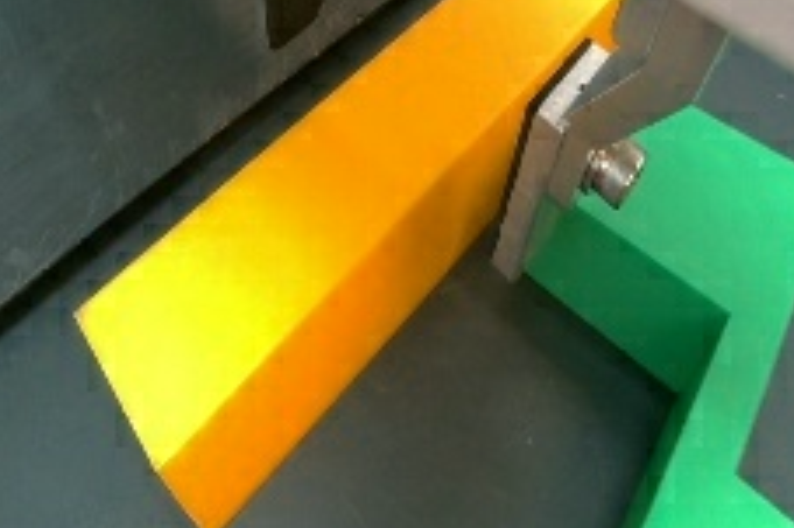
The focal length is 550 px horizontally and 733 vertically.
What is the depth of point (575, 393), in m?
0.143
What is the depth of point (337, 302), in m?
0.122
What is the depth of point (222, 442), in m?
0.113
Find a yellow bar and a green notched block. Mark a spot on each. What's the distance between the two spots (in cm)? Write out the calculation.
Yellow bar: at (232, 337), depth ≈ 11.4 cm
Green notched block: at (701, 274), depth ≈ 12.4 cm
Offset across the image ≈ 10.5 cm
Depth offset = 12.4 - 11.4 = 1.0 cm
Straight-line distance = sqrt(offset across the image^2 + depth offset^2) = sqrt(10.5^2 + 1.0^2) = 10.5 cm
